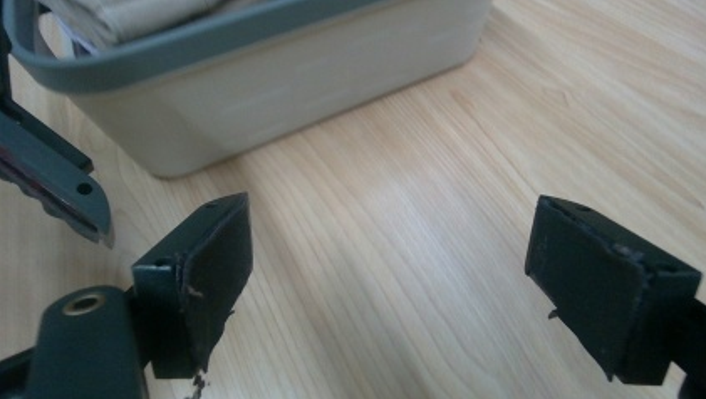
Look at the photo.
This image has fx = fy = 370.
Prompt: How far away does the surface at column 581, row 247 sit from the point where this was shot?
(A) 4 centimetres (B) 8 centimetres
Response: B

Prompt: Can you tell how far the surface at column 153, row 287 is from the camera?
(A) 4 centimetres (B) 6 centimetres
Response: B

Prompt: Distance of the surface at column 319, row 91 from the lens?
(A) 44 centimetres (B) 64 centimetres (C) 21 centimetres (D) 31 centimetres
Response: C

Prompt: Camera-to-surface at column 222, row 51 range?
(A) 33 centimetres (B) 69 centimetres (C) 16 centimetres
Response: C

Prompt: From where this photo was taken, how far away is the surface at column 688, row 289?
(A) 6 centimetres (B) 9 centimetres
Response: A

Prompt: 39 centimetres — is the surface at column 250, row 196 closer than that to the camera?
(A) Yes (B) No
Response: A

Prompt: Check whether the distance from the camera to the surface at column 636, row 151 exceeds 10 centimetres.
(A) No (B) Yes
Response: B

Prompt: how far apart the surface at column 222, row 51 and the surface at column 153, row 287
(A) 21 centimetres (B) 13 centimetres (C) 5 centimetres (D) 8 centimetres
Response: B

